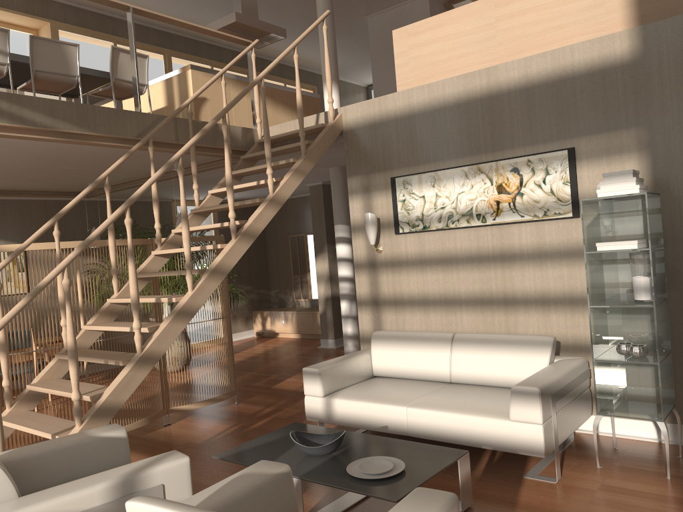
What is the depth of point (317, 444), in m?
3.21
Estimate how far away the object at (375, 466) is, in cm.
296.0
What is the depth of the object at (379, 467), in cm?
296.0
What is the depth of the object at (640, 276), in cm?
350.2
